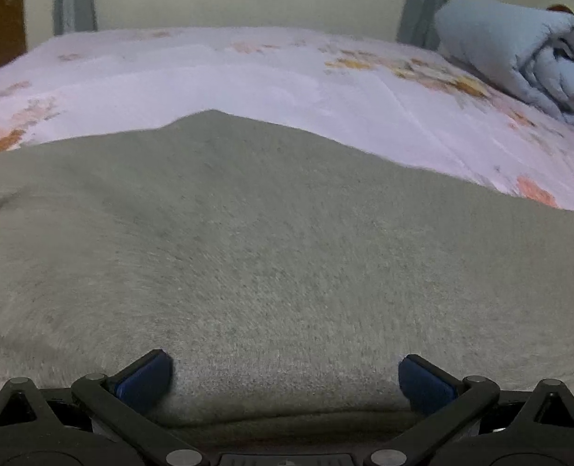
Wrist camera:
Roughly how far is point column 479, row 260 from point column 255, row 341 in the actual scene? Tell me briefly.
The distance is about 15.8 cm.

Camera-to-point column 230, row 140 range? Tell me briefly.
Somewhere near 26.8 cm.

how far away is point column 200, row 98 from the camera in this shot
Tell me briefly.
Maybe 37.8 cm.

